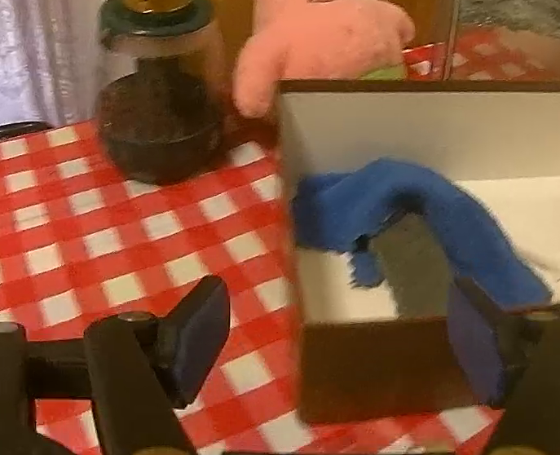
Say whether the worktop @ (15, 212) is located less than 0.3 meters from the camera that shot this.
No
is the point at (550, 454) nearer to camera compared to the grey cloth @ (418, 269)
Yes
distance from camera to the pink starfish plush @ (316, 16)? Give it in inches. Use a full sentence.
In this image, the depth of the pink starfish plush @ (316, 16) is roughly 21.4 inches.
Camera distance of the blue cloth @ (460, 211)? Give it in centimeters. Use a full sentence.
From the lens, the blue cloth @ (460, 211) is about 46.7 centimeters away.
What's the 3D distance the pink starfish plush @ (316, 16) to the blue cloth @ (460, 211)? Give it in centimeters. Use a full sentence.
The vector from the pink starfish plush @ (316, 16) to the blue cloth @ (460, 211) has a length of 22.8 centimeters.
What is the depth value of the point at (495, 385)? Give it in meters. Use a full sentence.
The camera sees the point at (495, 385) at a depth of 0.103 meters.
